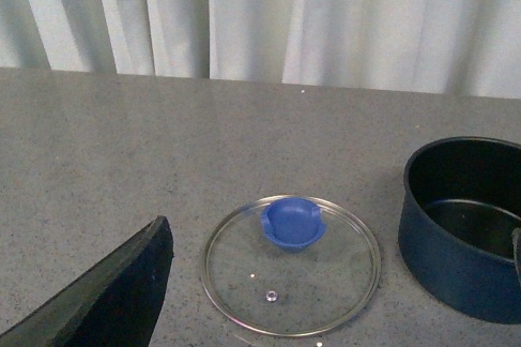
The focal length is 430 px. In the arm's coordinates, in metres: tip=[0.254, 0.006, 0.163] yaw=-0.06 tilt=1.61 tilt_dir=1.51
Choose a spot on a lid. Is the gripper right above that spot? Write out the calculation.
Lid: pixel (277, 288)
Where the gripper would land: below the image
Gap right in the image ≈ -0.021 m
Gap up in the image ≈ 0.197 m
Image right, in the arm's axes = (cos(yaw), sin(yaw)) = (cos(-0.06), sin(-0.06)) = (0.998, -0.060)
Image up, in the arm's axes = (-sin(yaw), cos(yaw)) = (0.060, 0.998)
Move = gap right * image right + gap up * image up = -0.021 * (0.998, -0.060) + 0.197 * (0.060, 0.998) = (-0.009, 0.198) m
New position = tip + move = (0.254, 0.006) + (-0.009, 0.198) = (0.245, 0.204) m
Distance to move = sqrt((-0.009)^2 + 0.198^2) = 0.198 m
Lined up (within 0.02 m)? 0.198 >= 0.02, so no
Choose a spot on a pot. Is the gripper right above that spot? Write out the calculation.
Pot: pixel (473, 189)
Where the gripper would land: below the image
Gap right in the image ≈ 0.190 m
Gap up in the image ≈ 0.312 m
Image right, in the arm's axes = (cos(yaw), sin(yaw)) = (cos(-0.06), sin(-0.06)) = (0.998, -0.060)
Image up, in the arm's axes = (-sin(yaw), cos(yaw)) = (0.060, 0.998)
Move = gap right * image right + gap up * image up = 0.190 * (0.998, -0.060) + 0.312 * (0.060, 0.998) = (0.208, 0.300) m
New position = tip + move = (0.254, 0.006) + (0.208, 0.300) = (0.462, 0.306) m
Distance to move = sqrt(0.208^2 + 0.300^2) = 0.365 m
Lined up (within 0.02 m)? 0.365 >= 0.02, so no
